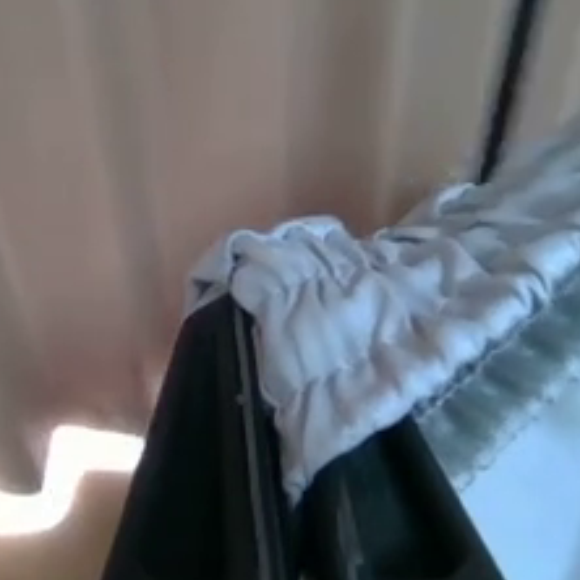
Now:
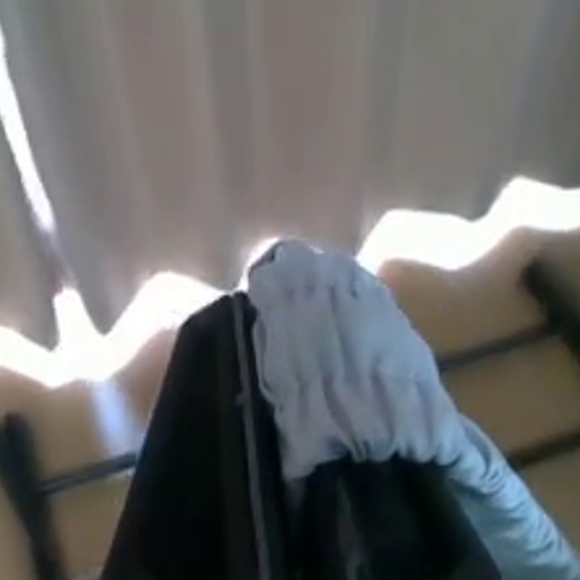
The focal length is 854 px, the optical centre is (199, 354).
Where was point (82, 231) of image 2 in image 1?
out of view
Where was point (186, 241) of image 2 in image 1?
out of view
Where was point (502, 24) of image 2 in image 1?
[243, 206]
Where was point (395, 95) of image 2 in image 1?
[156, 284]
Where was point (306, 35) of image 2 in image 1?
[54, 254]
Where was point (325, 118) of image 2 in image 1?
[91, 320]
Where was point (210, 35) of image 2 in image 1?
out of view
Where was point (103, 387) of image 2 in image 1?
out of view
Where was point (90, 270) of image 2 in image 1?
out of view
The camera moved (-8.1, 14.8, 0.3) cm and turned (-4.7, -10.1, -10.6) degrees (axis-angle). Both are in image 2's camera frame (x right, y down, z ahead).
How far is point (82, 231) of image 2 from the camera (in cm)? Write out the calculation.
Same point in image 1: out of view, so can't triangulate
Depth ≈ 100.4 cm
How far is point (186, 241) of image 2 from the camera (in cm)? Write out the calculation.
Same point in image 1: out of view, so can't triangulate
Depth ≈ 108.0 cm
